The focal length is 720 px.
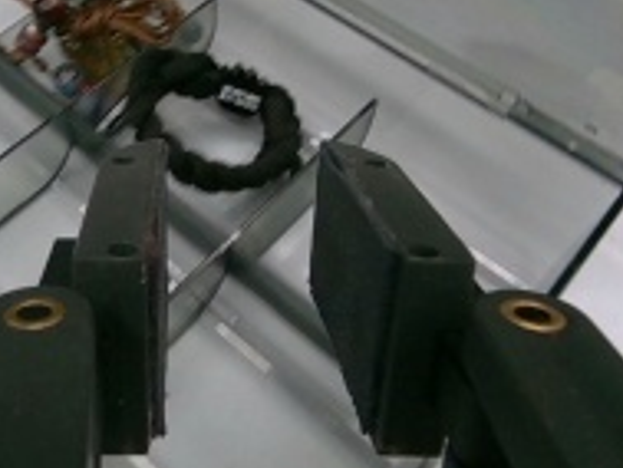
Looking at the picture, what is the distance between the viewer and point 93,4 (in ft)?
0.636

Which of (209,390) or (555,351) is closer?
(555,351)

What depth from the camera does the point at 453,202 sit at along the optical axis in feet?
0.696

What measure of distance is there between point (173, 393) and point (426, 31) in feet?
0.486

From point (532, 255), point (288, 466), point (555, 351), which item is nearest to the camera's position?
point (555, 351)

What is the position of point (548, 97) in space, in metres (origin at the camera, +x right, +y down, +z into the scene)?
(0.073, -0.044, 0.238)

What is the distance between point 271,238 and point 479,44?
107 mm

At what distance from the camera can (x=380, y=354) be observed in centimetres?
8.3

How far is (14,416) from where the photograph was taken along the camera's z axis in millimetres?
55

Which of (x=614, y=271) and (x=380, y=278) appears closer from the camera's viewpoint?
(x=380, y=278)

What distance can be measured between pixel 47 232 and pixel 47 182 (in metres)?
0.016

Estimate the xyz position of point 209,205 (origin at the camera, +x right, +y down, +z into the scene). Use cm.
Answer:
(-2.9, -0.8, 19.8)

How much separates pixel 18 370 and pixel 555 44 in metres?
0.230

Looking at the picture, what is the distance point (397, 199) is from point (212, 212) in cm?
11.3

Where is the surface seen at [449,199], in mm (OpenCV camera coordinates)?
(38, -10, 213)

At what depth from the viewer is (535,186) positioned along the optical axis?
0.220 meters

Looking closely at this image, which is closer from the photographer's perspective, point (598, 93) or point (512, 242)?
point (512, 242)

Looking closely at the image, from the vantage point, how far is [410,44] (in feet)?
0.600

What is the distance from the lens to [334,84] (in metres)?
0.228

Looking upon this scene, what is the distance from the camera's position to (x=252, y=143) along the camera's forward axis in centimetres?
21.3

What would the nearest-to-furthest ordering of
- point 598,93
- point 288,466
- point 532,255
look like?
point 288,466, point 532,255, point 598,93

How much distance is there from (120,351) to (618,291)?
165mm

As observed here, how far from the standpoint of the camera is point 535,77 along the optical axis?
242 mm
